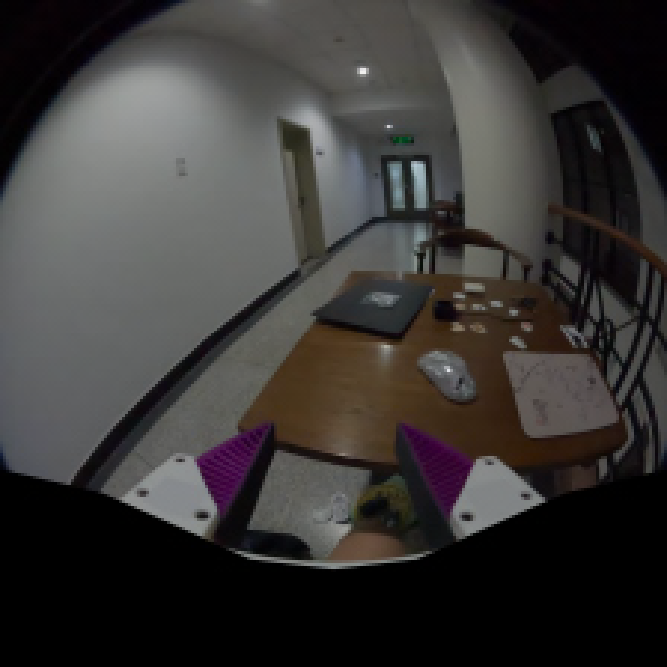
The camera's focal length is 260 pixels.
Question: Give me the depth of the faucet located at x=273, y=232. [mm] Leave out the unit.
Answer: can't see any faucet

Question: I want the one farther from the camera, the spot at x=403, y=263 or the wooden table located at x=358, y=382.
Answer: spot at x=403, y=263

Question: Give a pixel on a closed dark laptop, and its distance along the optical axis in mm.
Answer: x=373, y=305, 661 millimetres

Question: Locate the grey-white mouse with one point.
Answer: x=448, y=373

